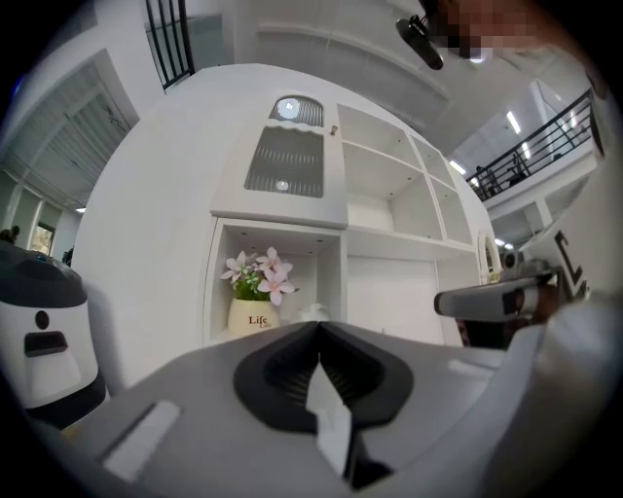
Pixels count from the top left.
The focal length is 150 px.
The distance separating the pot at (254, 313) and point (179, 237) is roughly 44.1 centimeters.
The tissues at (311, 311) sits 28.9 centimeters from the camera.
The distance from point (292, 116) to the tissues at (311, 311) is 59.5 centimeters.
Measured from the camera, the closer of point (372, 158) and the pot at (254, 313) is the pot at (254, 313).
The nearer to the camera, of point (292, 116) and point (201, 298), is point (201, 298).
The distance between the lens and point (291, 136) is 36.8 centimeters.
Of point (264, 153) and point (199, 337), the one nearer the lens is point (199, 337).
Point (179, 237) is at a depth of 43.5 centimeters.
